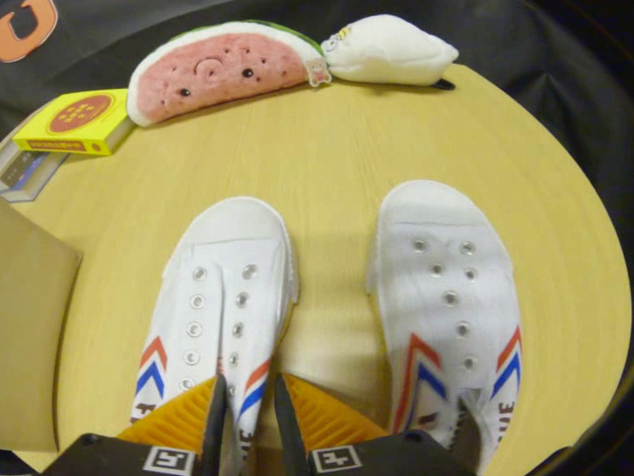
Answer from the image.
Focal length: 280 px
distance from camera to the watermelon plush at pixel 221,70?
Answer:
11.3 in
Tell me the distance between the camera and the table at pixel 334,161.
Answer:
10.3 in
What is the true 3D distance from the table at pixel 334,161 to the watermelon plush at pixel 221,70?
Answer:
8.5 in
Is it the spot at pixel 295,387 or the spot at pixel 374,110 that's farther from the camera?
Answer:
the spot at pixel 374,110
